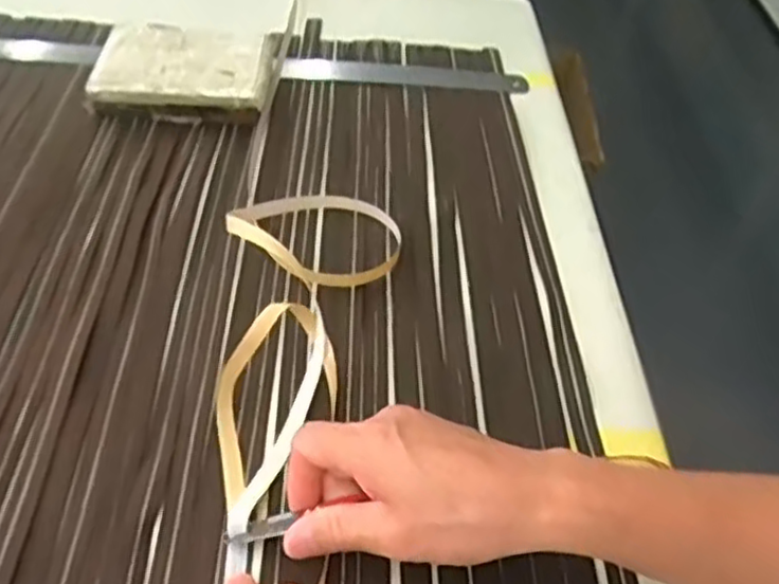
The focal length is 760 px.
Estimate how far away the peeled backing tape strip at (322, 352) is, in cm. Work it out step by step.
Edges: (264, 202), (244, 535)
True span ≈ 20.0 cm
Span in the image = √((264 − 244)² + (535 − 202)²) = 334 px
Distance = focal length × true span ÷ span in the image = 760 × 20.0 ÷ 334 = 45.5 cm
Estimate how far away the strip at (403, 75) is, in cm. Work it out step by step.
Edges: (282, 67), (528, 83)
True span ≈ 22.4 cm
Span in the image = √((528 − 282)² + (83 − 67)²) = 247 px
Distance = focal length × true span ÷ span in the image = 760 × 22.4 ÷ 247 = 68.9 cm
